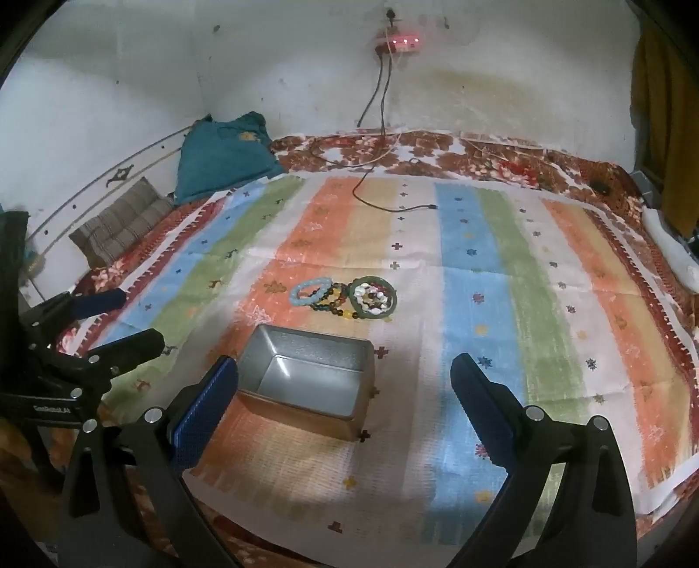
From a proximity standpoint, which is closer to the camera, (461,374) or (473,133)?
(461,374)

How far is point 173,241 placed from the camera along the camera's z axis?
0.609 meters

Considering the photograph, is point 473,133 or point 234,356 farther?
point 473,133

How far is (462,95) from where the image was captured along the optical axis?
2.517ft

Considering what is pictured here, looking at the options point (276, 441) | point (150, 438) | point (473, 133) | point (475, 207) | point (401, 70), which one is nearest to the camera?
point (150, 438)

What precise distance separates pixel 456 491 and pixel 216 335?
374 mm

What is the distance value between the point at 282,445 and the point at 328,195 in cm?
59.2

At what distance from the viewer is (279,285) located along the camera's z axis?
44.4 cm

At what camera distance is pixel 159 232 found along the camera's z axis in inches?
26.06

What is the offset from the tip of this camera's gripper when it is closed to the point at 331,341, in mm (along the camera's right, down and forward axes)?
(-20, 24, 161)

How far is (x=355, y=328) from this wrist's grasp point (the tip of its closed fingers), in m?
0.243

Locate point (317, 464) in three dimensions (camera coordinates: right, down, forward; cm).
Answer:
(-3.1, 18.2, 23.0)

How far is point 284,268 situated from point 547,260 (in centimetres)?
51.8

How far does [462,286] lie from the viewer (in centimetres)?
40.2

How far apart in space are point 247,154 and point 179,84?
661 millimetres

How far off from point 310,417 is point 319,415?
0.55 inches

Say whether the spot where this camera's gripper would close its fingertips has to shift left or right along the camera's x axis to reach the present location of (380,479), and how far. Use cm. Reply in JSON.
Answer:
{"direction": "right", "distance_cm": 3.0}

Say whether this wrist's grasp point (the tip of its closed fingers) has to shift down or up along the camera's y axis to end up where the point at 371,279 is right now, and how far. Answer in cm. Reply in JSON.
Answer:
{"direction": "up", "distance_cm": 4.7}

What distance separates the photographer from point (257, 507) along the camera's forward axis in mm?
183

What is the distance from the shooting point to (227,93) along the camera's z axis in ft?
3.141

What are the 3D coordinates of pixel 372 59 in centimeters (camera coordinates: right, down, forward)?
(9.2, -87.3, 76.0)

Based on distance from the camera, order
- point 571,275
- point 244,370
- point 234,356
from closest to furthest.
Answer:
point 244,370 < point 234,356 < point 571,275

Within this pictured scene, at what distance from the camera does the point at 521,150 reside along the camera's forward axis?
0.769m

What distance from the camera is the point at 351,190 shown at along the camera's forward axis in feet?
2.259

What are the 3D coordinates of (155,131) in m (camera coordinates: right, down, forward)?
(-0.831, -0.666, 0.785)

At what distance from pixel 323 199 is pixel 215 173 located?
47.0 centimetres

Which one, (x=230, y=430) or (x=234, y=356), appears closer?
(x=230, y=430)
